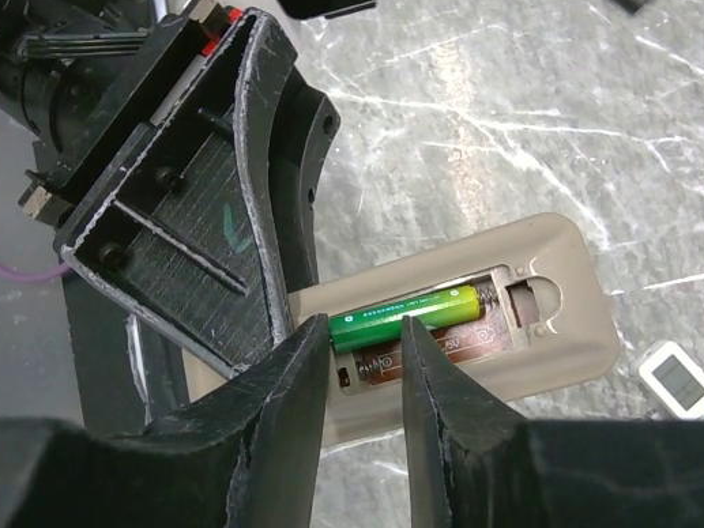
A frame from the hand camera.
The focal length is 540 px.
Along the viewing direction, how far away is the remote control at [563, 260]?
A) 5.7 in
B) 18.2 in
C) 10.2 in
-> A) 5.7 in
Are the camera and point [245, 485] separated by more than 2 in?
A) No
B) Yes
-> B) Yes
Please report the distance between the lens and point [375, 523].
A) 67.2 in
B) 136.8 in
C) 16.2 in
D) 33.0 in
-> C) 16.2 in
